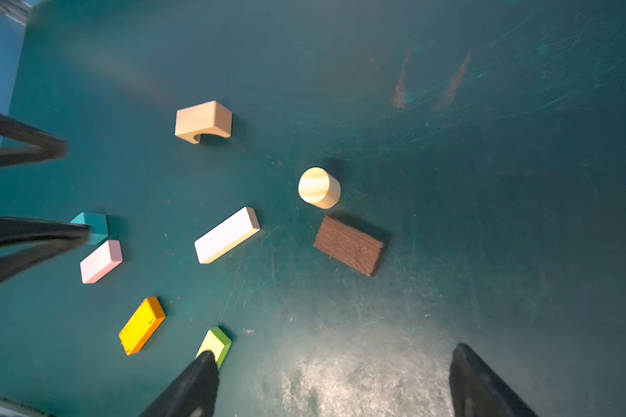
Q: Work out how far the gripper fingertips are from the pink brick at (101, 260). (in centimeters)
A: 40.5cm
Q: Work out how far the gripper fingertips are from the dark brown brick at (349, 246). (in centimeters)
A: 15.4cm
Q: Work out how far the gripper fingertips are from the cylinder at (319, 187). (in centimeters)
A: 16.7cm
Q: Work out how far the gripper fingertips are from the orange brick at (142, 325). (in centimeters)
A: 32.4cm
Q: Work out how far the gripper fingertips are from the tan plank at (226, 235). (in centimeters)
A: 23.4cm
Q: Work out how far the gripper fingertips are from the tan arch at (203, 120). (in centimeters)
A: 29.6cm
